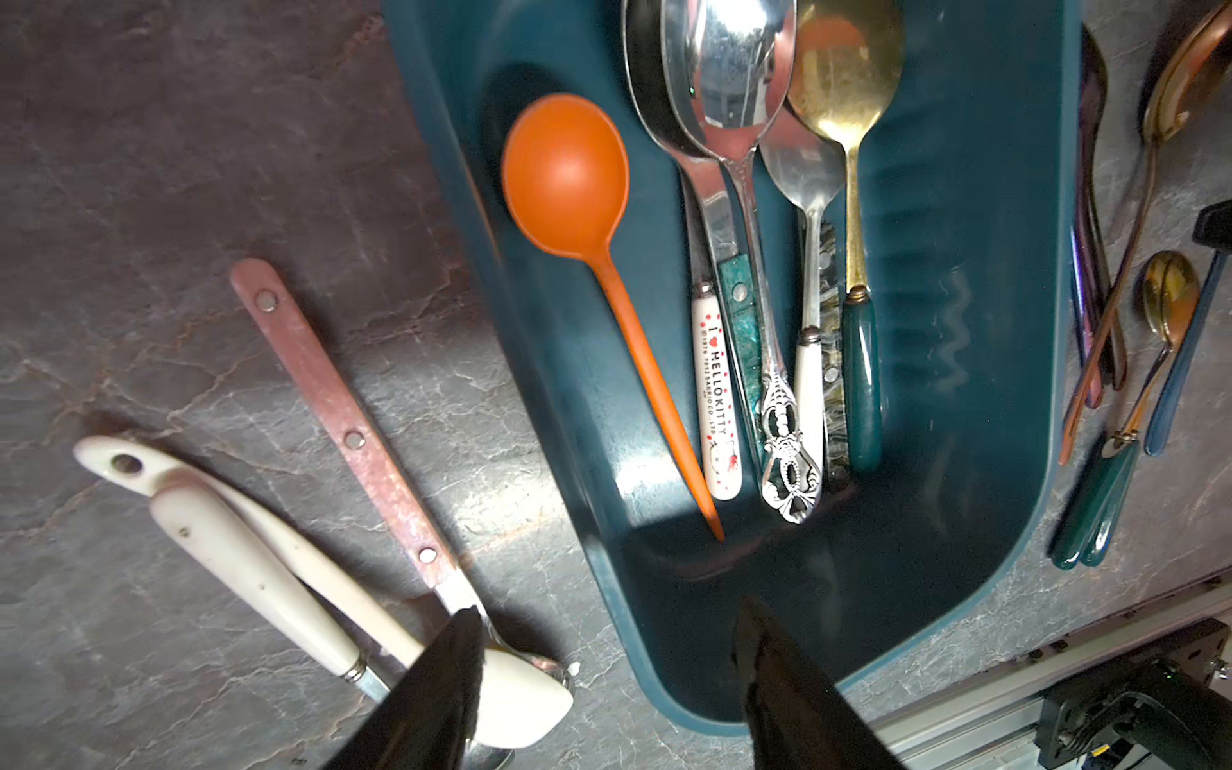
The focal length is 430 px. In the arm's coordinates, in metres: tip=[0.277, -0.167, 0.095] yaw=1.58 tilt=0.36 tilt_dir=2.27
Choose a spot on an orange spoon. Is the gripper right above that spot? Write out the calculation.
Orange spoon: pixel (566, 162)
Spot straight below the gripper: (594, 578)
Offset right in the picture ≈ 0.005 m (measured in the arm's xy plane; from this camera angle, the point appears left of the landing spot)
Offset up in the picture ≈ 0.101 m
Picture right, in the arm's axes = (cos(yaw), sin(yaw)) = (cos(1.58), sin(1.58)) = (-0.009, 1.000)
Picture up, in the arm's axes = (-sin(yaw), cos(yaw)) = (-1.000, -0.009)
Move = offset right * picture right + offset up * picture up = 0.005 * (-0.009, 1.000) + 0.101 * (-1.000, -0.009) = (-0.101, 0.004) m
New position = tip + move = (0.277, -0.167) + (-0.101, 0.004) = (0.176, -0.163) m
Distance to move = sqrt((-0.101)^2 + 0.004^2) = 0.101 m
Lined up (within 0.02 m)? 0.101 >= 0.02, so no
